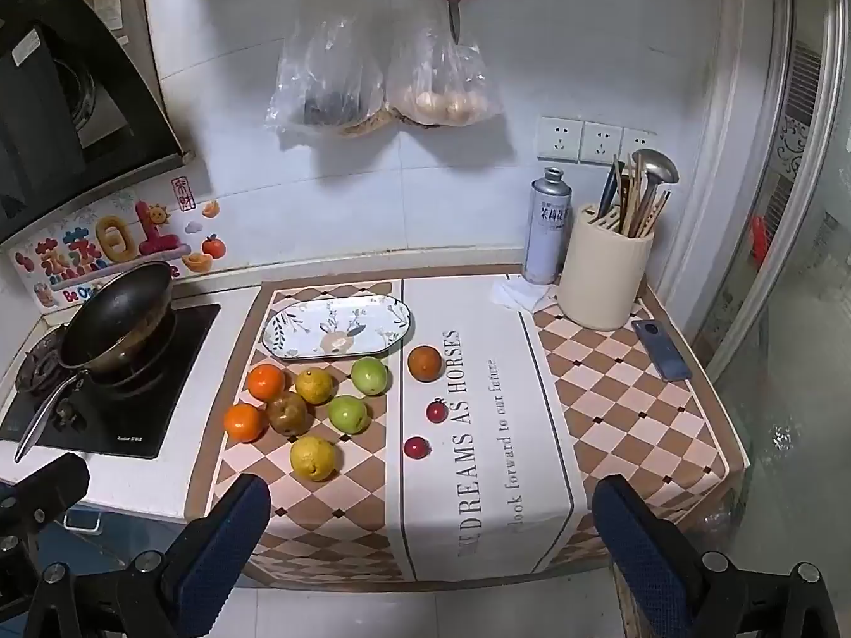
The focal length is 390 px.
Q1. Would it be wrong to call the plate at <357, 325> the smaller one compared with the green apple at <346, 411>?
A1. yes

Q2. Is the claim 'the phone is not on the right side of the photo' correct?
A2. no

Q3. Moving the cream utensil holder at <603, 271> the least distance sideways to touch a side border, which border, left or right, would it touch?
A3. right

